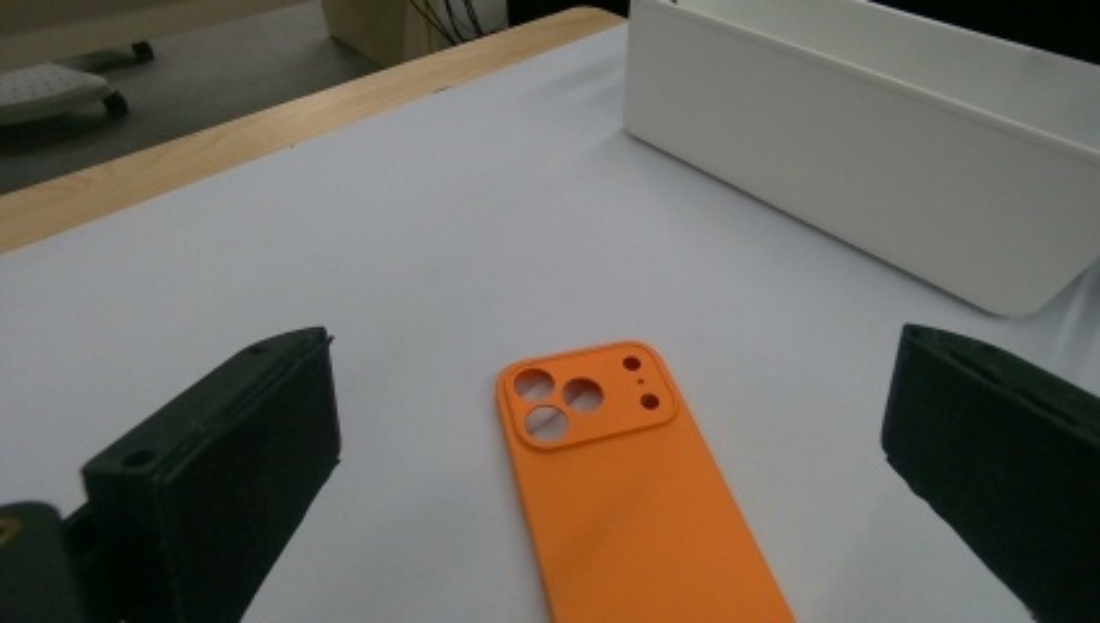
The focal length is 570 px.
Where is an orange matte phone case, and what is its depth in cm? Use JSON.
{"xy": [647, 551], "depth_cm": 19.2}
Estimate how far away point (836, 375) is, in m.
0.26
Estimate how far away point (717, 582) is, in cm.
18.6
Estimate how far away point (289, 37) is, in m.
1.87
